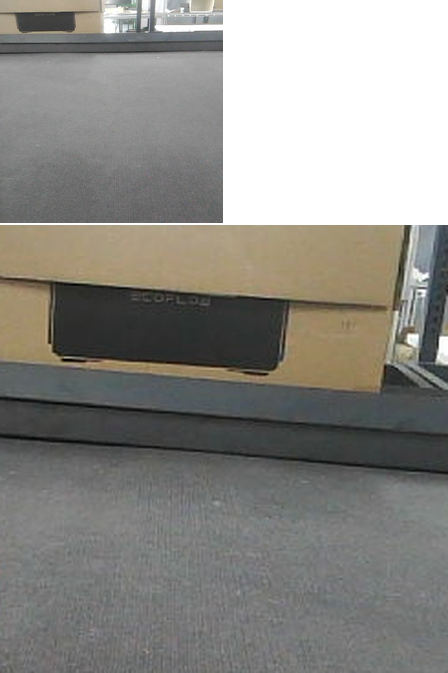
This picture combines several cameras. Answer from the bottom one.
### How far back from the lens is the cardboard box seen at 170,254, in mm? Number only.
893

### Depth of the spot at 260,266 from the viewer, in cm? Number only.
90.3

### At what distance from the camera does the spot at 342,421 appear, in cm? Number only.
91.7

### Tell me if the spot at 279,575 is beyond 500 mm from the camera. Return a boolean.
true

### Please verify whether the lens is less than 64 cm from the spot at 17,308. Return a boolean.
false

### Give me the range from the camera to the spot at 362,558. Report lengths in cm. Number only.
67.7

